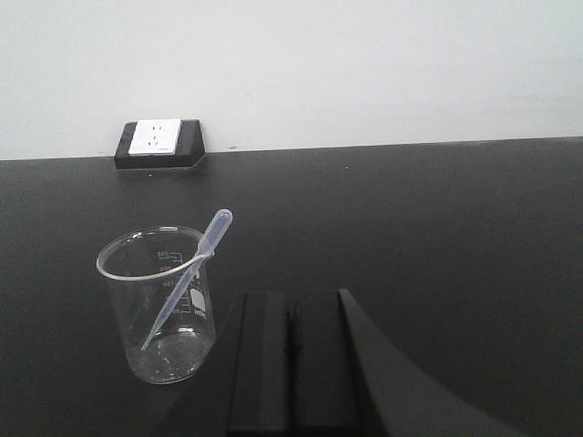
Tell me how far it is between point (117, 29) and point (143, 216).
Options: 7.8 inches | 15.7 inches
15.7 inches
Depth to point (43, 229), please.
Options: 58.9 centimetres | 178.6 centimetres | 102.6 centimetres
58.9 centimetres
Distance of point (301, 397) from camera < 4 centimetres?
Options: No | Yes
No
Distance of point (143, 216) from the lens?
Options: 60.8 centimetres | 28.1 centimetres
60.8 centimetres
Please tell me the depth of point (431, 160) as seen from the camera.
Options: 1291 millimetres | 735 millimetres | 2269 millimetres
735 millimetres
